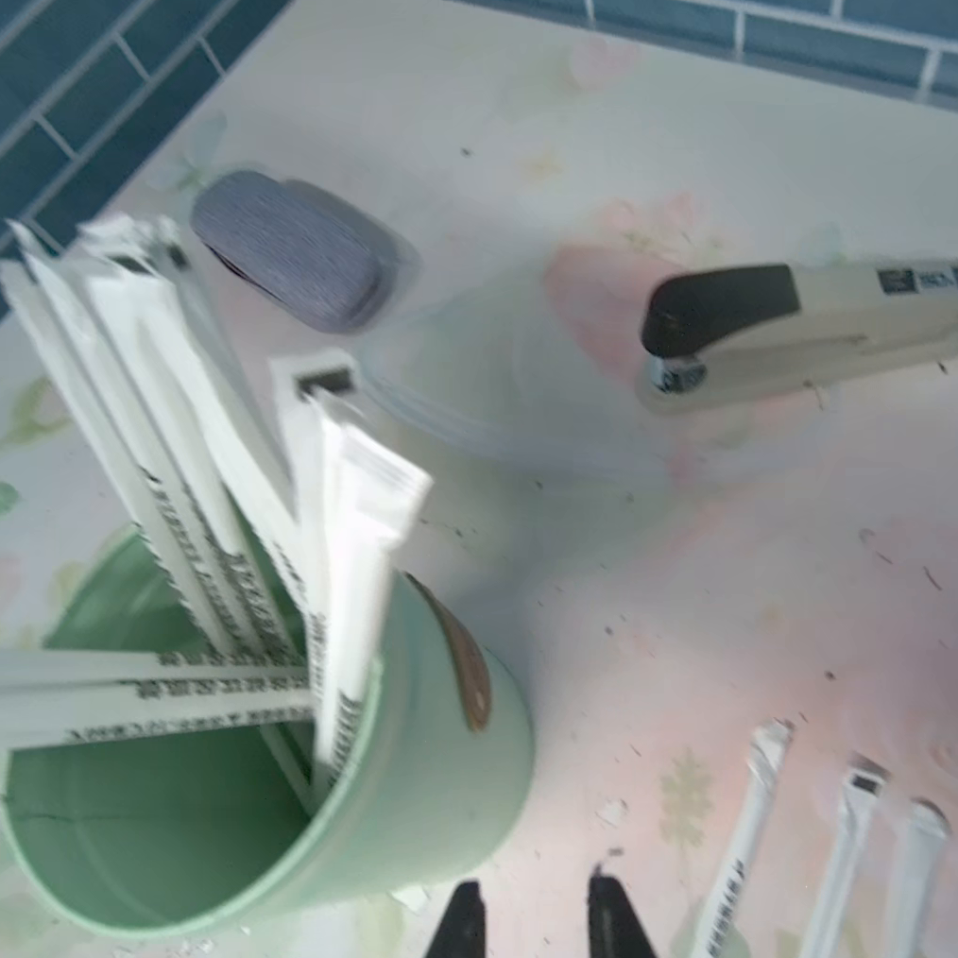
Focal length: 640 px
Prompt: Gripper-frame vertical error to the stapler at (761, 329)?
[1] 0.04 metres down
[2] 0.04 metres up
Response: [2]

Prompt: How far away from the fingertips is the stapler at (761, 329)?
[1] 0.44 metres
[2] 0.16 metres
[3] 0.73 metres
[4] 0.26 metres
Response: [4]

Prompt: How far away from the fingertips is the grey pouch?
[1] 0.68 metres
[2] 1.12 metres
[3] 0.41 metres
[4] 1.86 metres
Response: [3]

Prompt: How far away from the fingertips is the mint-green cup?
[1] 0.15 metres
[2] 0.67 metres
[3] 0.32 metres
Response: [1]

